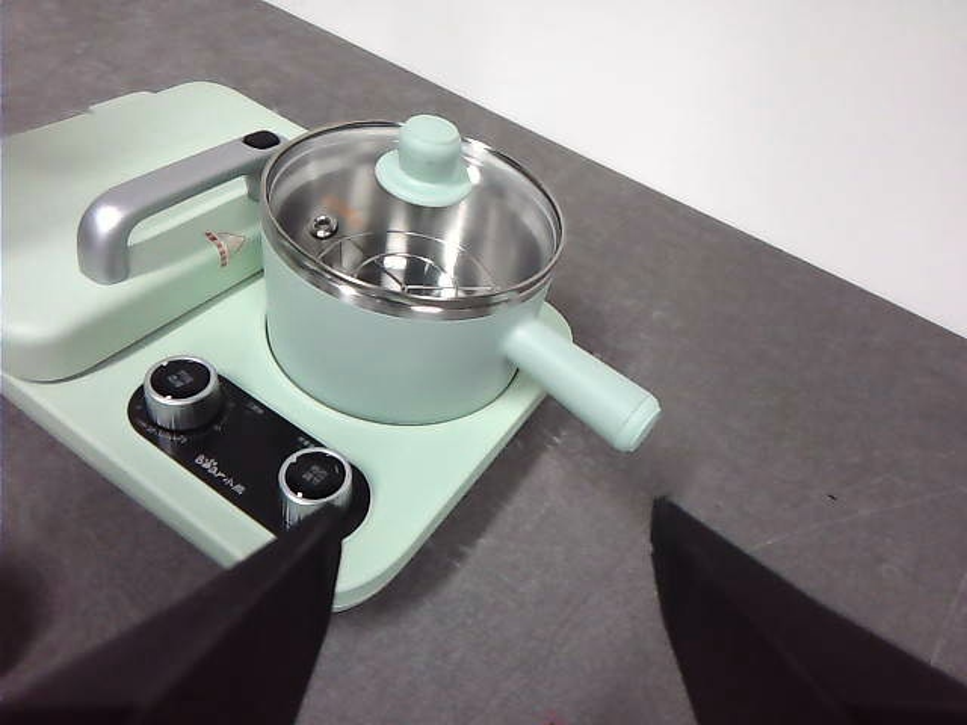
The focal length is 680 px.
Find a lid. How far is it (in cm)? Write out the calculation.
Location: (408, 219)
Edge pixels: (263, 217), (559, 217)
Size in pixels = 559 − 263 = 296 px
Physical size ≈ 15.5 cm
Depth = focal length × physical size / size in pixels = 680 × 15.5 / 296 = 35.6 cm
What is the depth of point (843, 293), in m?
0.669
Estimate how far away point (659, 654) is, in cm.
36.9
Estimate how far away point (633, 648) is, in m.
0.368
